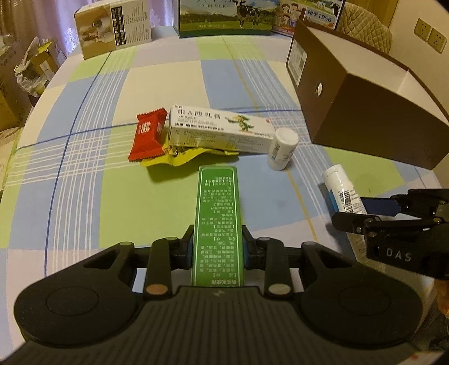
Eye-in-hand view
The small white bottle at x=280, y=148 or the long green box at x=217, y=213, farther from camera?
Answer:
the small white bottle
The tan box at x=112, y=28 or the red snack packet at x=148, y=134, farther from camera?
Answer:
the tan box
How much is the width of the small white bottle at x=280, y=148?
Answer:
2.7 centimetres
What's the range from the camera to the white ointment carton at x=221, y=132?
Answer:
21.6 centimetres
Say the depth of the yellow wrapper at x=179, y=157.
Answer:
21.9 centimetres
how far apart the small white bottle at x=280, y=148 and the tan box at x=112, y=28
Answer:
47.2 centimetres
